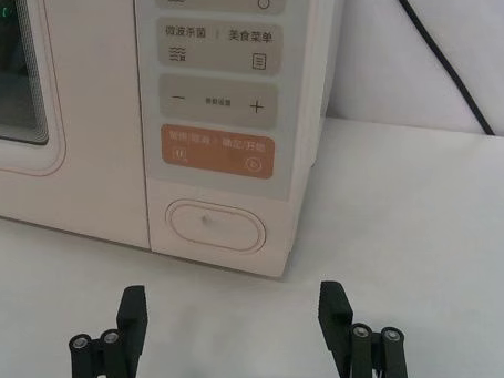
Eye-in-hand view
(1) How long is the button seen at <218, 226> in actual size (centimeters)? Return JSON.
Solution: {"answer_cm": 5.6}
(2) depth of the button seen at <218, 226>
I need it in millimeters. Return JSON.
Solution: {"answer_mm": 240}
